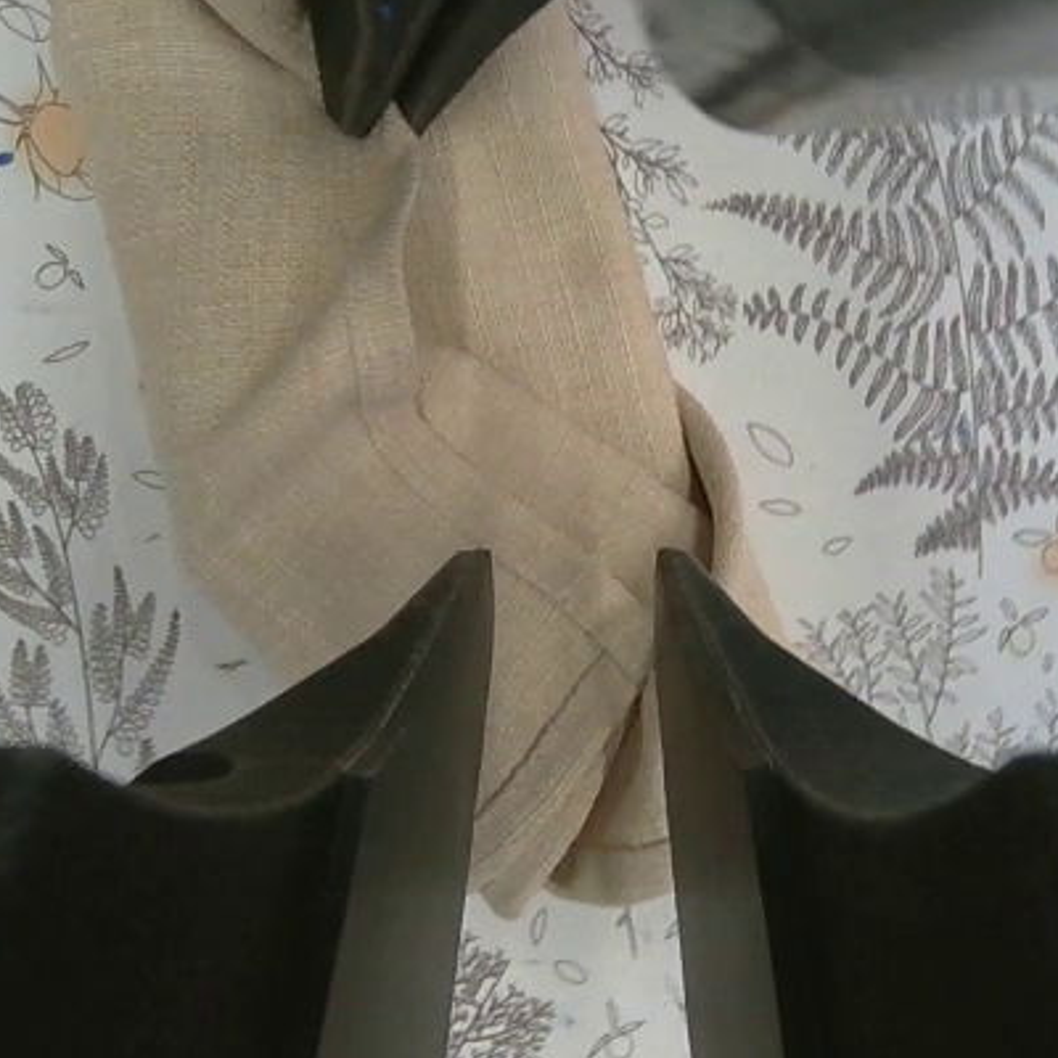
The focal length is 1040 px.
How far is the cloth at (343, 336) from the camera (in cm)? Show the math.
Real span ≈ 9.2 cm
Endpoints: (147, 393), (633, 254)
Span in the image = √((633 - 147)² + (393 - 254)²) = 505 px
Depth = focal length · real span / span in the image = 1040 · 9.2 / 505 = 18.9 cm
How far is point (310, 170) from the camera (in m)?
0.182
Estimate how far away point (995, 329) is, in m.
0.225
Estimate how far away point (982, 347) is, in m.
0.224
